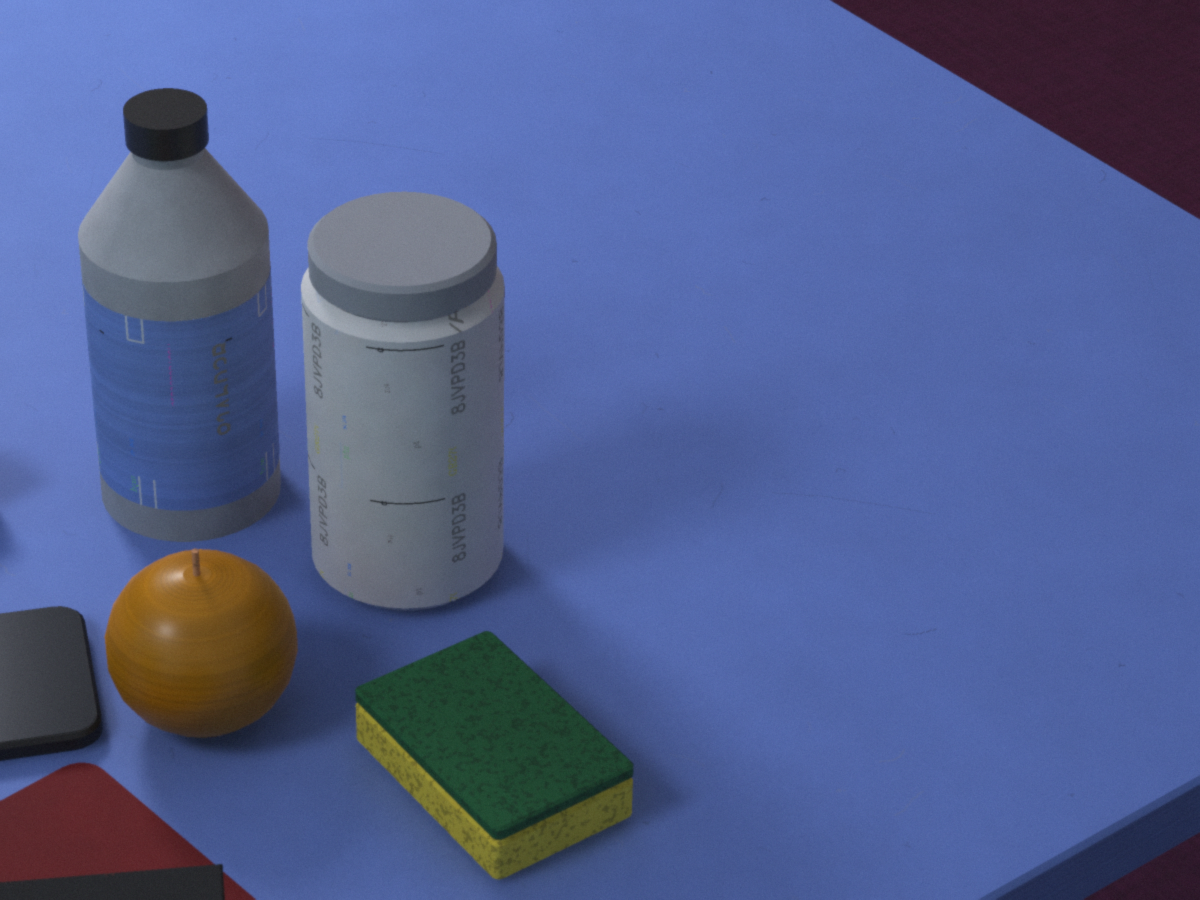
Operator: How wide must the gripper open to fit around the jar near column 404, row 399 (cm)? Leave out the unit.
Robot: 7.1
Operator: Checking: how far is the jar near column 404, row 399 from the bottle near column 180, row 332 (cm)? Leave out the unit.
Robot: 9.5
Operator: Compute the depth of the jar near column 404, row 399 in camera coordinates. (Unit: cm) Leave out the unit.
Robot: 106.1
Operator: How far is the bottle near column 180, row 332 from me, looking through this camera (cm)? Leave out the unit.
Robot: 109.9
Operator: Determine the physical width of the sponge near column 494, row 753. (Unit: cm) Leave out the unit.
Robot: 6.2
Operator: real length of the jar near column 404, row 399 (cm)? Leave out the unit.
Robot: 15.4
